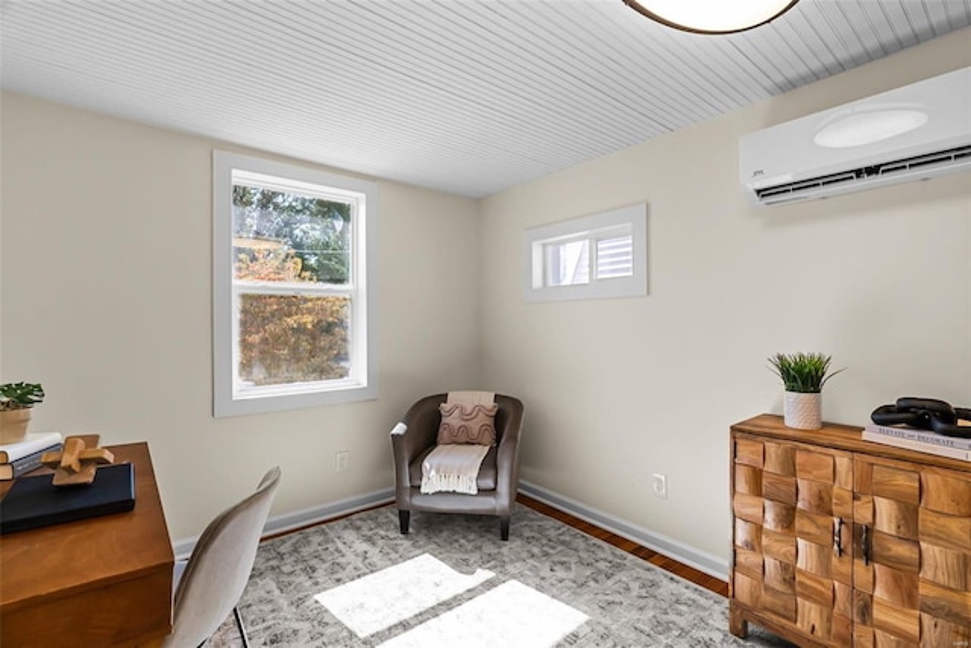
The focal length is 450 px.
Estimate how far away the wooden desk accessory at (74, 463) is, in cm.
121.7
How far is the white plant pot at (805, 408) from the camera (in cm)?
177.9
